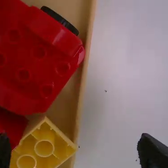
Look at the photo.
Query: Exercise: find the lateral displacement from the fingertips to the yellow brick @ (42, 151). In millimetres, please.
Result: 20 mm left.
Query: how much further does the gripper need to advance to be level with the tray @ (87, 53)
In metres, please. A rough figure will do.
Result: 0.04 m.
